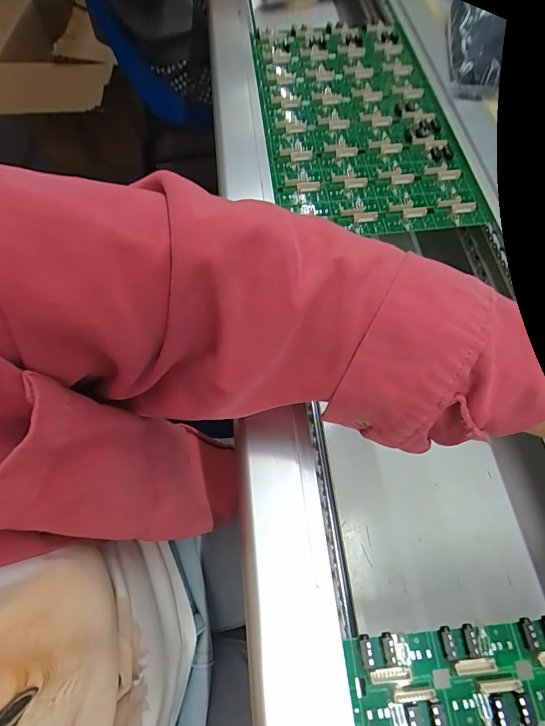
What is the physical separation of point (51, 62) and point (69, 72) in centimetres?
5.0

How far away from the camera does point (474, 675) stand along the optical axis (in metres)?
0.20

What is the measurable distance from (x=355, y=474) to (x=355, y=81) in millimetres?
419

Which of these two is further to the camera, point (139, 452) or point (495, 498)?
point (495, 498)

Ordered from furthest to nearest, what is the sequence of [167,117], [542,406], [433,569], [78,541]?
1. [167,117]
2. [433,569]
3. [78,541]
4. [542,406]

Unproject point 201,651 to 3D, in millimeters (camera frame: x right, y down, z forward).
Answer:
(-58, 238, 329)

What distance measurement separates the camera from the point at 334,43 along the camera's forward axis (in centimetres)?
47.6

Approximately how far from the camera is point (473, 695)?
20.0 cm

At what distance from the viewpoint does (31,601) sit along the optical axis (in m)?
0.17

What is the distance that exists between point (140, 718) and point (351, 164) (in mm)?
451

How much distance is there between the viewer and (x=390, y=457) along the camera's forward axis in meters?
0.35

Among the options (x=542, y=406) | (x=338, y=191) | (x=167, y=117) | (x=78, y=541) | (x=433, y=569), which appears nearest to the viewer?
(x=542, y=406)

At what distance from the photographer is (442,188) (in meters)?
0.36

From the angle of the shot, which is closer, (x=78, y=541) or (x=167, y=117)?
(x=78, y=541)

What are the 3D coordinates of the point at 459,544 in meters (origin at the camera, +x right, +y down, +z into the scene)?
(0.154, 0.150, 0.328)

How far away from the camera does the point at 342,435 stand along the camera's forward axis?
34.7 centimetres

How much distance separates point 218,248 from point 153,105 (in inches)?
40.80

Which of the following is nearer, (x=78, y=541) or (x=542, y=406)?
(x=542, y=406)

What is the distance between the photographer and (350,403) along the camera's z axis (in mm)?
191

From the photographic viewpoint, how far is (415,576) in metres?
0.32

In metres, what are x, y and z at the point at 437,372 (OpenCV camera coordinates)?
(0.070, 0.004, 0.168)

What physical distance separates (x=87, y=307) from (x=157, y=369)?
47 mm

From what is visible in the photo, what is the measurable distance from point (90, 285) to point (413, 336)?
12.7cm
